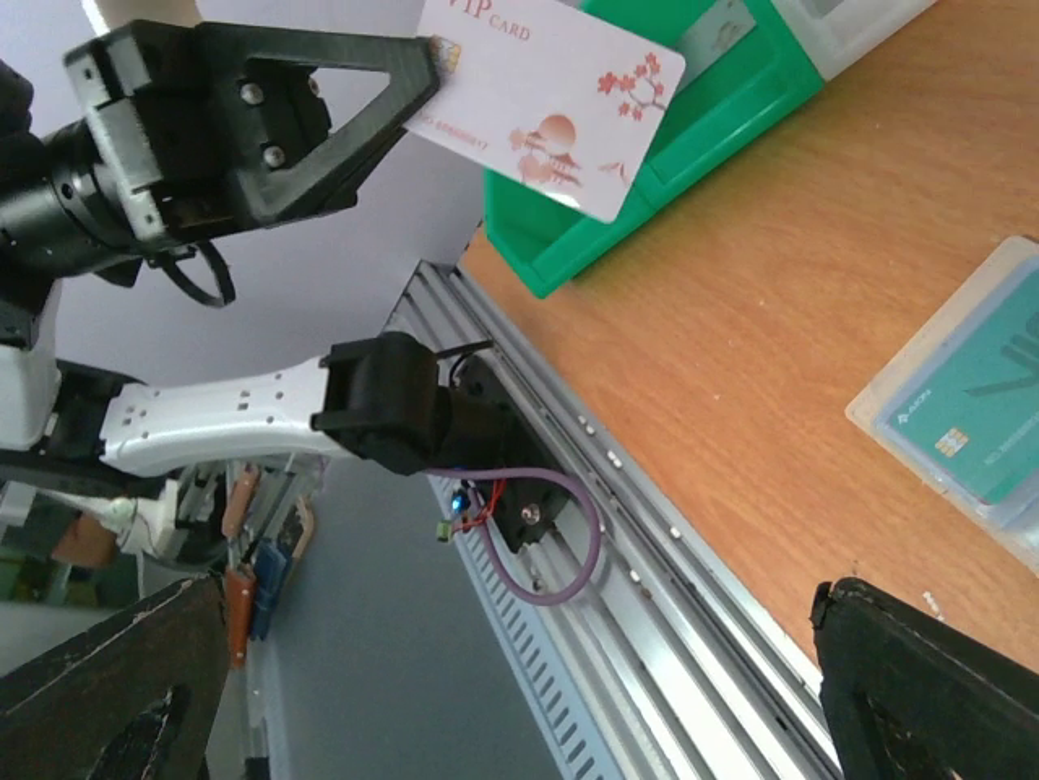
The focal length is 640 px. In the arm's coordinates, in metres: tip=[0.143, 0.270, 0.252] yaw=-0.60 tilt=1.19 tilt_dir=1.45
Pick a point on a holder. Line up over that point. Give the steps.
Holder: at (974, 408)
Spot straight below the gripper: (1022, 690)
Gap right in the image ~ 0.022 m (measured parallel to the ground, though from here the point appears left of the landing spot)
Gap up in the image ~ 0.102 m
Image right, in the arm's axes = (cos(yaw), sin(yaw)) = (cos(-0.60), sin(-0.60)) = (0.825, -0.565)
Image up, in the arm's axes = (-sin(yaw), cos(yaw)) = (0.565, 0.825)
Move = gap right * image right + gap up * image up = 0.022 * (0.825, -0.565) + 0.102 * (0.565, 0.825) = (0.076, 0.072) m
New position = tip + move = (0.143, 0.270) + (0.076, 0.072) = (0.219, 0.342) m
Length of the move = sqrt(0.076**2 + 0.072**2) = 0.105 m
Already lined up (within 0.02 m)? 0.105 >= 0.02, so no
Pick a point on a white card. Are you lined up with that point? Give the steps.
White card: at (552, 98)
Spot straight below the gripper: (1022, 690)
Gap right in the image ~ -0.018 m
Gap up in the image ~ 0.161 m
Image right, in the arm's axes = (cos(yaw), sin(yaw)) = (cos(-0.60), sin(-0.60)) = (0.825, -0.565)
Image up, in the arm's axes = (-sin(yaw), cos(yaw)) = (0.565, 0.825)
Move = gap right * image right + gap up * image up = -0.018 * (0.825, -0.565) + 0.161 * (0.565, 0.825) = (0.076, 0.143) m
New position = tip + move = (0.143, 0.270) + (0.076, 0.143) = (0.219, 0.413) m
Length of the move = sqrt(0.076**2 + 0.143**2) = 0.162 m
Lined up (within 0.02 m)? 0.162 >= 0.02, so no
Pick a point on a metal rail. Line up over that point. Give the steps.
Metal rail: at (650, 538)
Spot straight below the gripper: (1022, 690)
Gap right in the image ~ -0.167 m
Gap up in the image ~ 0.093 m
Image right, in the arm's axes = (cos(yaw), sin(yaw)) = (cos(-0.60), sin(-0.60)) = (0.825, -0.565)
Image up, in the arm's axes = (-sin(yaw), cos(yaw)) = (0.565, 0.825)
Move = gap right * image right + gap up * image up = -0.167 * (0.825, -0.565) + 0.093 * (0.565, 0.825) = (-0.085, 0.171) m
New position = tip + move = (0.143, 0.270) + (-0.085, 0.171) = (0.058, 0.441) m
Length of the move = sqrt((-0.085)**2 + 0.171**2) = 0.191 m
Already lined up (within 0.02 m)? 0.191 >= 0.02, so no
